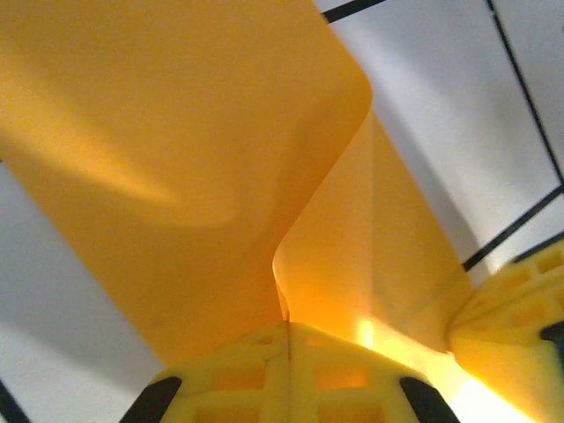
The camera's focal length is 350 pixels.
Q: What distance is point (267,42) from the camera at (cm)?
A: roughly 10.5 centimeters
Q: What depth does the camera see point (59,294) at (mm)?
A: roughly 85 millimeters
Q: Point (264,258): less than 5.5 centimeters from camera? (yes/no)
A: no
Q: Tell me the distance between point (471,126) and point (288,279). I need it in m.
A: roughly 0.092 meters
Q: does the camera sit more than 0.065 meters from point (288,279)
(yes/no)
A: yes
